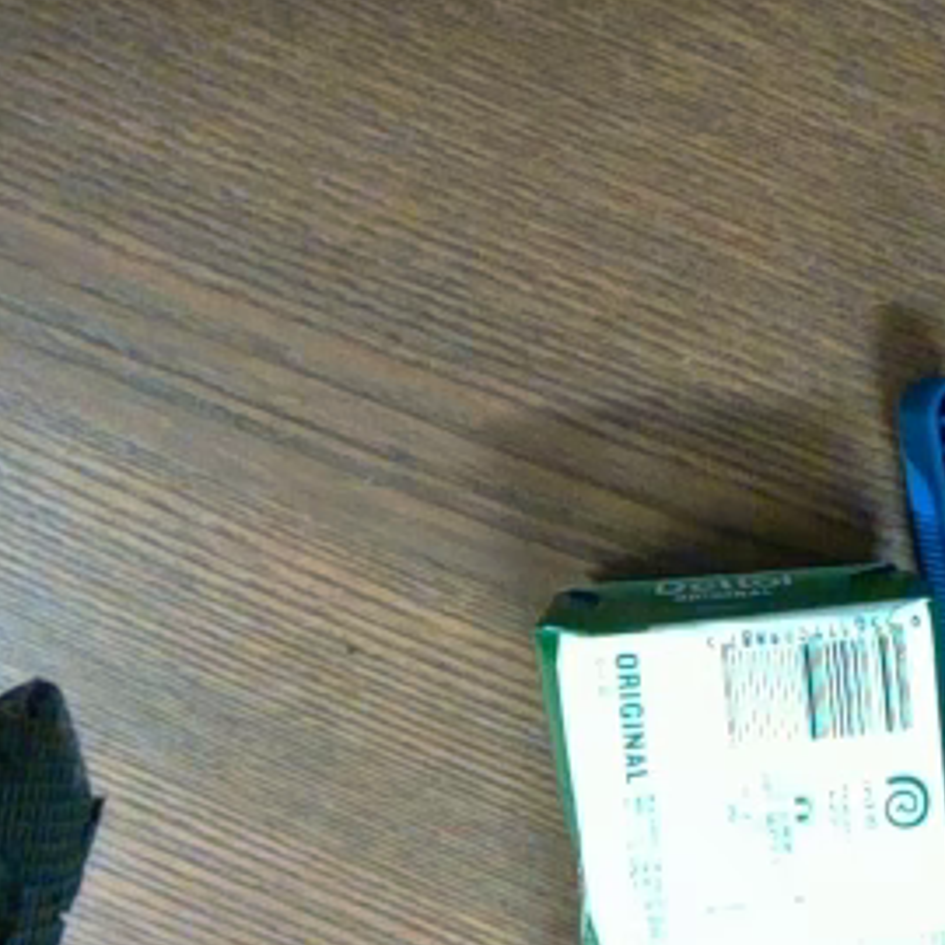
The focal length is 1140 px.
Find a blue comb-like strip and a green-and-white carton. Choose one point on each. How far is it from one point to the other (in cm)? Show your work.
Blue comb-like strip: pixel (939, 407), depth ≈ 17.4 cm
Green-and-white carton: pixel (747, 719), depth ≈ 15.4 cm
Gap in the image plane ≈ 5.2 cm
Depth gap = 17.4 - 15.4 = 2.0 cm
Total distance = sqrt(gap in the image plane^2 + depth gap^2) = sqrt(5.2^2 + 2.0^2) = 5.6 cm
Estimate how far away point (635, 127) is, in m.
0.181
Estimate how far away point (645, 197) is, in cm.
18.1
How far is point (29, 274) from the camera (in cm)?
18.1
